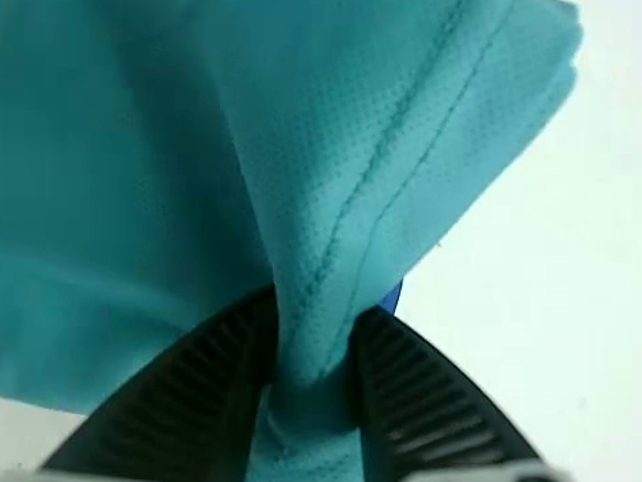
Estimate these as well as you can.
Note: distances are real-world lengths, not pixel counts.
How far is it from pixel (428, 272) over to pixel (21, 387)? About 14.7 centimeters
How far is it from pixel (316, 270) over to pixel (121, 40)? About 9.3 centimeters
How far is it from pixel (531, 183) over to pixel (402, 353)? About 16.2 centimeters
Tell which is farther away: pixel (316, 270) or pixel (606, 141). Pixel (606, 141)
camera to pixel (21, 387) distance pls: About 18.7 centimeters
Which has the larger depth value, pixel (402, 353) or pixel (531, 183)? Pixel (531, 183)
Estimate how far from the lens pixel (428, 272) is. About 24.4 centimeters
